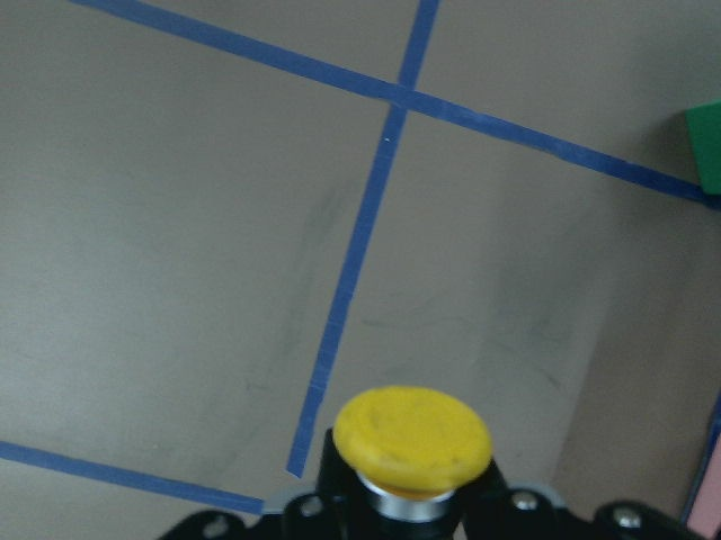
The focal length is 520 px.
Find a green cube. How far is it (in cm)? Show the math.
Pixel: (702, 118)
Edge pixels: (703, 105), (703, 190)
Size in the image = 190 − 105 = 85 px
Real size ≈ 4.7 cm
Depth = focal length × real size ÷ size in the image = 520 × 4.7 ÷ 85 = 28.8 cm
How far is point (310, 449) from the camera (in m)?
0.293
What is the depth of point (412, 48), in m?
0.264
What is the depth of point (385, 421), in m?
0.126
